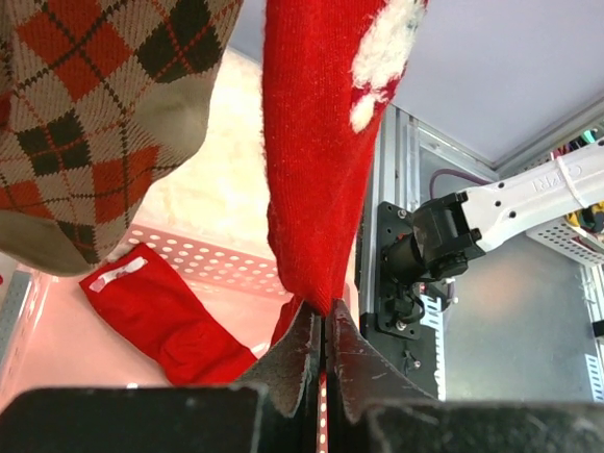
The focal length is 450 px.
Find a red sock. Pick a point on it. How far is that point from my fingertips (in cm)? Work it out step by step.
Where the fingertips would meet: at (323, 308), depth ≈ 14.9 cm
Red sock: at (143, 301), depth ≈ 41.4 cm
Forward = object depth - fingertip depth = 41.4 - 14.9 = 26.5 cm
Right of the fingertips ≈ -16.7 cm
Down from the fingertips ≈ 2.8 cm
Distance = √(forward² + right² + down²) = √(26.5² + (-16.7)² + 2.8²) = 31.4 cm
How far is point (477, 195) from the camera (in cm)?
49.9
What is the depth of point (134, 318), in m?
0.409
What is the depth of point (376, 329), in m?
0.111
